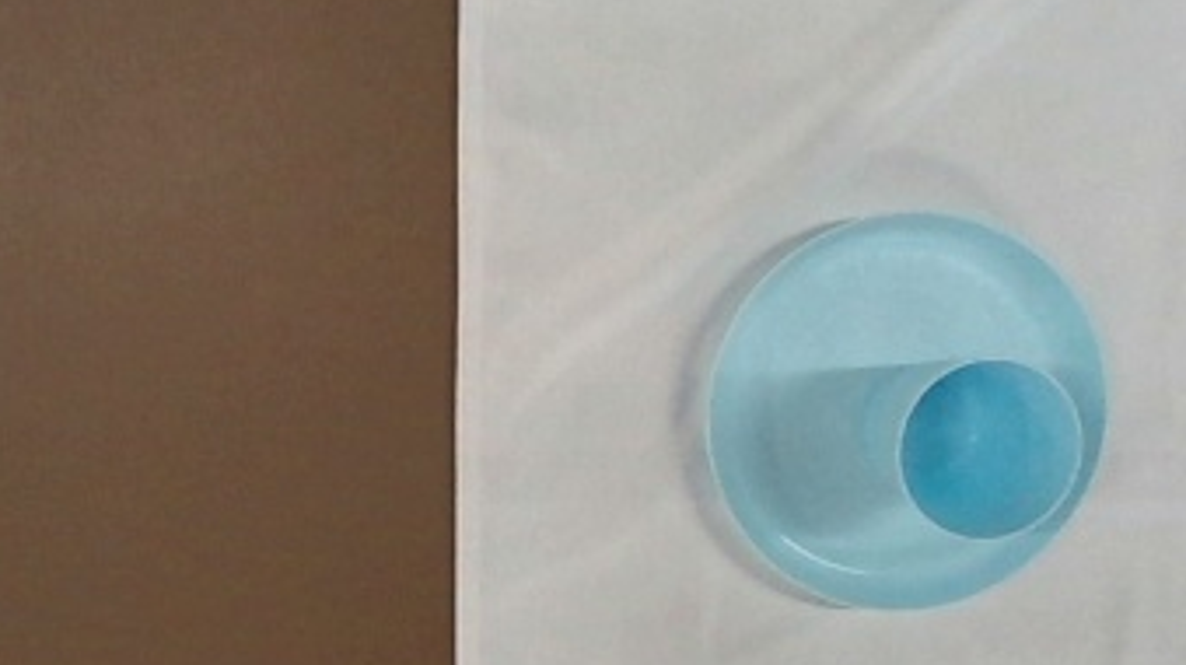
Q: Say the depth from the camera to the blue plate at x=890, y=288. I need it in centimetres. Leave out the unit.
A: 62.4
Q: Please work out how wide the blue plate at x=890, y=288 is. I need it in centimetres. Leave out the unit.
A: 18.6
